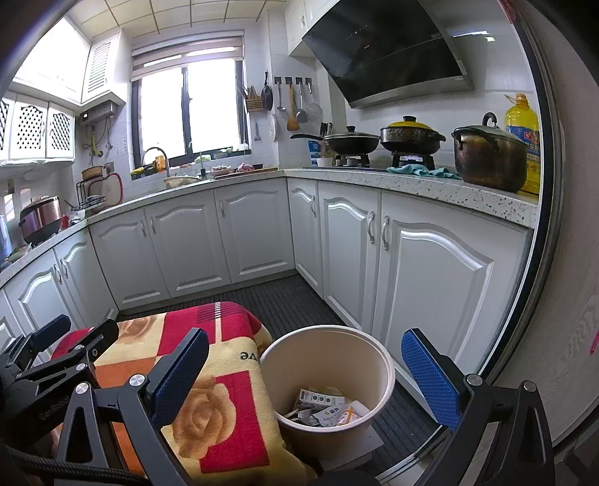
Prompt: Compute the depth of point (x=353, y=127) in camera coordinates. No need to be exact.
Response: About 112 cm

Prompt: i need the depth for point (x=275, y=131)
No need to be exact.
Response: About 151 cm

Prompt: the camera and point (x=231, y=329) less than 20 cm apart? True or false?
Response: False

